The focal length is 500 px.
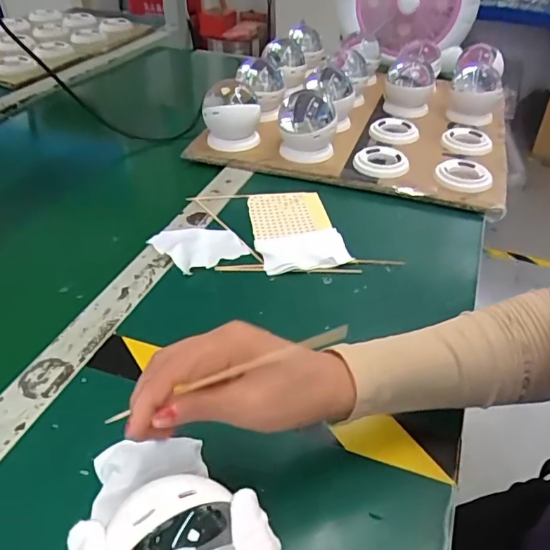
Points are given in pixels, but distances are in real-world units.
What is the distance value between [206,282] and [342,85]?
1.290 ft

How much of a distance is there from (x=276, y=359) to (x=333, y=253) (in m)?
0.266

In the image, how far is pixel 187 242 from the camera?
0.536 metres

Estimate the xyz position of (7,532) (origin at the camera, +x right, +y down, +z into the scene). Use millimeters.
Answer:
(-163, 158, 315)

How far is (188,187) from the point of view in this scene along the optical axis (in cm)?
74.0

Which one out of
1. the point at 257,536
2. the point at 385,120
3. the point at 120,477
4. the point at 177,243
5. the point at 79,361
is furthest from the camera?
the point at 385,120

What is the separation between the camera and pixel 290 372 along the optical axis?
0.272 metres

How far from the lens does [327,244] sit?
1.759 ft

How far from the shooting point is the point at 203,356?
10.62 inches

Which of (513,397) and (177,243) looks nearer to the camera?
(513,397)

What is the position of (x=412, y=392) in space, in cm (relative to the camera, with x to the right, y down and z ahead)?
(8.8, 7.6, 31.7)

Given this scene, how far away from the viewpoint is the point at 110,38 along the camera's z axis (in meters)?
1.253

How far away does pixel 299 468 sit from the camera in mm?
358

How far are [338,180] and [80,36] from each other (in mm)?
921

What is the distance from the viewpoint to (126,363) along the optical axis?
1.381 feet

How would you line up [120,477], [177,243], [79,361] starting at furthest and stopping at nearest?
[177,243]
[79,361]
[120,477]

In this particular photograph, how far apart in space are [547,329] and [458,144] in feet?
1.505

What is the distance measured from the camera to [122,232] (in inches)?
39.66

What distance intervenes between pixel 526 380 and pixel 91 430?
31.0cm

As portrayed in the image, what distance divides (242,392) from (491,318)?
193mm

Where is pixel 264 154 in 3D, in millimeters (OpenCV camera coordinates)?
(-15, -167, 701)

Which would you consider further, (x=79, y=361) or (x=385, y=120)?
(x=385, y=120)

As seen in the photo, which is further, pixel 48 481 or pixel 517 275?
pixel 517 275
